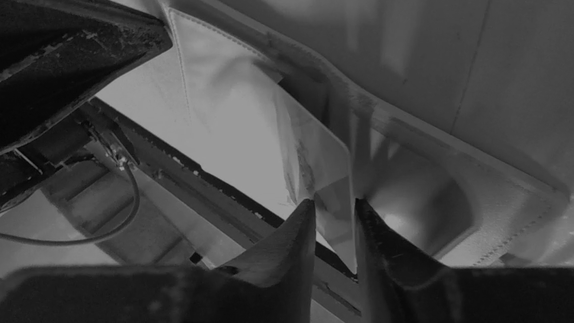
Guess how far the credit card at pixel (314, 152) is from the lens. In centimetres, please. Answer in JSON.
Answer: {"result_cm": 13.2}
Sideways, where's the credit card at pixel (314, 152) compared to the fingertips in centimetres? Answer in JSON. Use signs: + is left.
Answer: {"left_cm": 0.8}
